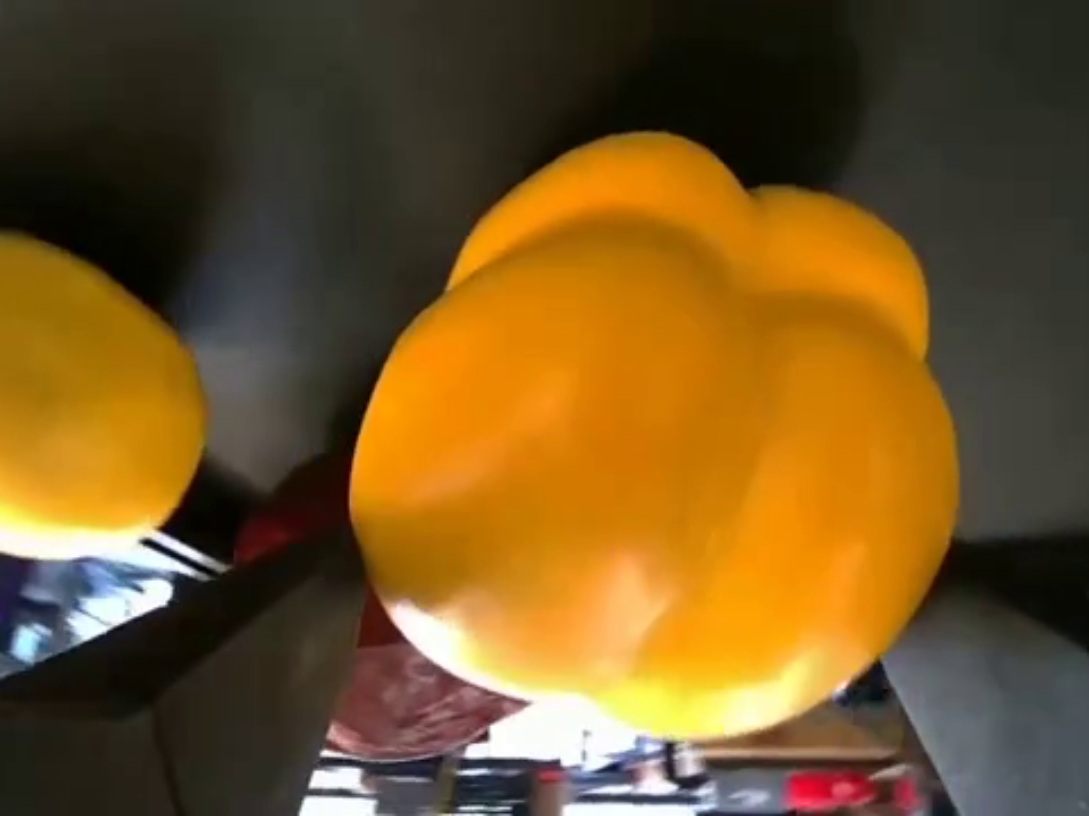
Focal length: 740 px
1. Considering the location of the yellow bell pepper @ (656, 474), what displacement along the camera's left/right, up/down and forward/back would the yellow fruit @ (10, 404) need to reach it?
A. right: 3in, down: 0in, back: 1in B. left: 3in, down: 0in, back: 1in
A.
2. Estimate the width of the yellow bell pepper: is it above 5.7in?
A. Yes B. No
B.
